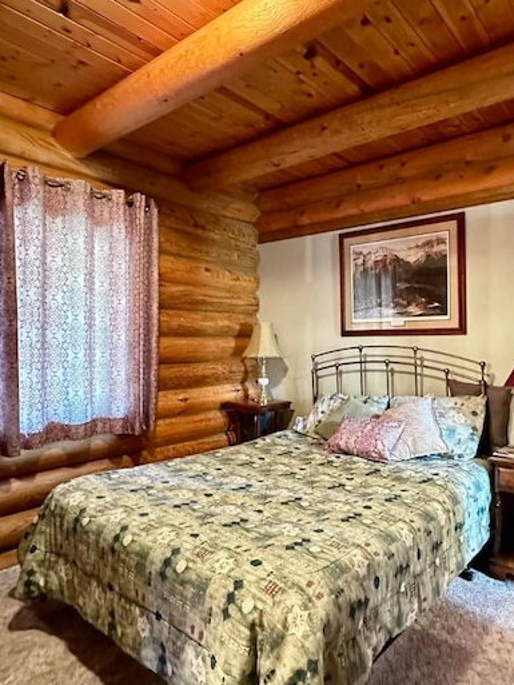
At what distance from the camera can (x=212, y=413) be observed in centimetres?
433

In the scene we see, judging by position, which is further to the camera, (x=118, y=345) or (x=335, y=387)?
(x=335, y=387)

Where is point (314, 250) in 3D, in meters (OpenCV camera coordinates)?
(0.54, -0.83, 4.30)

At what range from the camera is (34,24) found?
232 centimetres

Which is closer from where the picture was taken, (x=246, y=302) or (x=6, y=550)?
(x=6, y=550)

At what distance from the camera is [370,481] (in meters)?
2.43

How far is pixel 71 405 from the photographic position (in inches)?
130

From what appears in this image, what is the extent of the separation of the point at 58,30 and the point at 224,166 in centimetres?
150

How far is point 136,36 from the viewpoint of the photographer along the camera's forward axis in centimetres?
236

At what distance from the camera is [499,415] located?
9.79 ft

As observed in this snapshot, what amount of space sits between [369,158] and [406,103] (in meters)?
1.11

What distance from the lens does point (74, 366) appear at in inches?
130

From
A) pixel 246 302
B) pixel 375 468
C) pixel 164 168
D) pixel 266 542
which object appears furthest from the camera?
pixel 246 302

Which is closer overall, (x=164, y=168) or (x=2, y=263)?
(x=2, y=263)

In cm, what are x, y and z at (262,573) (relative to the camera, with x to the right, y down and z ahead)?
(3, 75, 155)

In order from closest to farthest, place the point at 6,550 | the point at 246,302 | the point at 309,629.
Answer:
the point at 309,629
the point at 6,550
the point at 246,302

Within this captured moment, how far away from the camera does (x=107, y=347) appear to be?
11.3ft

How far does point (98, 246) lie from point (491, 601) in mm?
3247

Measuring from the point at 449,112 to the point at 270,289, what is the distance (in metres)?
2.45

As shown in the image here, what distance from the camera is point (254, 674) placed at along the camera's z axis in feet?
4.79

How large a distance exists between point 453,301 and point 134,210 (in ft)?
7.94

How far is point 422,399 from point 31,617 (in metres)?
2.53

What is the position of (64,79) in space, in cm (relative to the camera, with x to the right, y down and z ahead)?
(-106, -148, 282)
